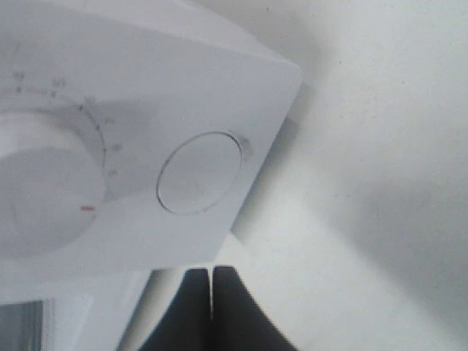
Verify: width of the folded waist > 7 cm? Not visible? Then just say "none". none
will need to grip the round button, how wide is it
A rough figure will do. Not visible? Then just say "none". Roughly 3 cm.
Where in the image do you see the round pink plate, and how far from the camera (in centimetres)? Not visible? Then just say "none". none
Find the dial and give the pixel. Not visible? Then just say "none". (x=24, y=186)
